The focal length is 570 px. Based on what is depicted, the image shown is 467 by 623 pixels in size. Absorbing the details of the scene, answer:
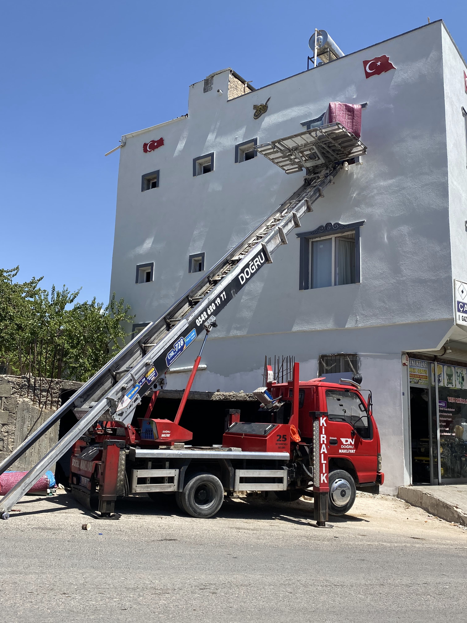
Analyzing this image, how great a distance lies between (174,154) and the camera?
2272 cm

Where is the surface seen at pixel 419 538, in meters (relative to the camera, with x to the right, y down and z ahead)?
(3.24, 3.96, 9.86)

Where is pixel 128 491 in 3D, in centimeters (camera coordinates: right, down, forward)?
(-170, 291, 913)

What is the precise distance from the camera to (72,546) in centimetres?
684

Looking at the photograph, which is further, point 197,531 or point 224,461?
point 224,461

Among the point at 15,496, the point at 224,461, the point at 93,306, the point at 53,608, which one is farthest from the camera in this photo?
the point at 93,306

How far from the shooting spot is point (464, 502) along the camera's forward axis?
12297mm

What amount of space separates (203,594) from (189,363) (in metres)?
14.8

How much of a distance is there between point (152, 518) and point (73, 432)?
201cm

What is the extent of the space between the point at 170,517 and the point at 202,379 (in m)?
9.49

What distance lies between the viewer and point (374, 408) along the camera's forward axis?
15328mm

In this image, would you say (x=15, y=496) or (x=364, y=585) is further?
(x=15, y=496)

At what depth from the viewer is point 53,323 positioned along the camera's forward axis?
65.3 ft

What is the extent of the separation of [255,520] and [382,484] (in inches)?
162

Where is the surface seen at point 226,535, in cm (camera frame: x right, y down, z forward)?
(-10, 333, 838)

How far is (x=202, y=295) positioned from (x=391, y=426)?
250 inches

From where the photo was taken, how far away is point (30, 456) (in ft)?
39.1

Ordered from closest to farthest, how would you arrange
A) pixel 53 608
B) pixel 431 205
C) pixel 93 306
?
pixel 53 608 < pixel 431 205 < pixel 93 306

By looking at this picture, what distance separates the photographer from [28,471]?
33.2ft

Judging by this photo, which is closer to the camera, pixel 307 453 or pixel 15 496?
pixel 15 496

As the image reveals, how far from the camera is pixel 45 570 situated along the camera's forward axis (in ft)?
18.3

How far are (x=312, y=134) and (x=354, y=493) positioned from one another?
10123 mm

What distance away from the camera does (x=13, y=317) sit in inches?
848
